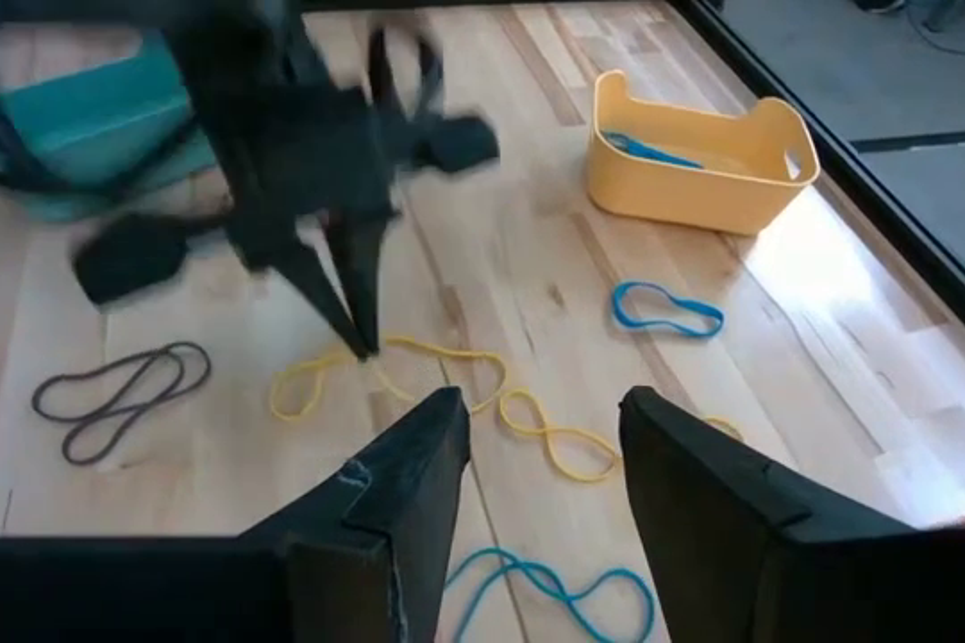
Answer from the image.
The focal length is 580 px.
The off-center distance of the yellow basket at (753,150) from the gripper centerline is 18.9 cm to the right.
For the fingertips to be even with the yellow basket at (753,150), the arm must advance 37.6 cm.
